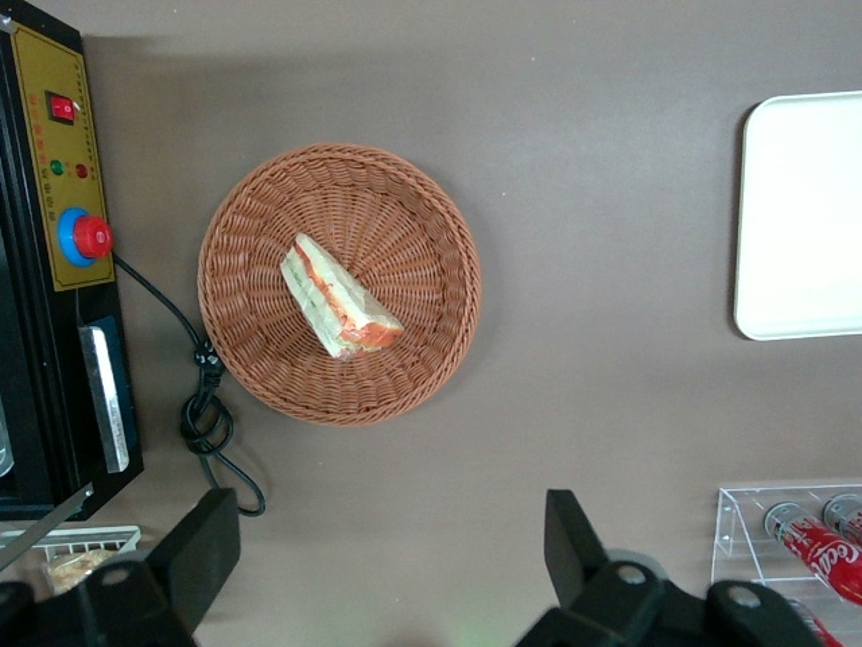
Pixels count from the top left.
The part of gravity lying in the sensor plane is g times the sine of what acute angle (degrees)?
11
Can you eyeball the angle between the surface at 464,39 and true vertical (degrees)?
90
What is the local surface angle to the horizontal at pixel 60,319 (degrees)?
86
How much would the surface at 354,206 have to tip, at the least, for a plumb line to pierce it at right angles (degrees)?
4
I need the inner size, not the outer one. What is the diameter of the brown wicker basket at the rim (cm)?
27.4
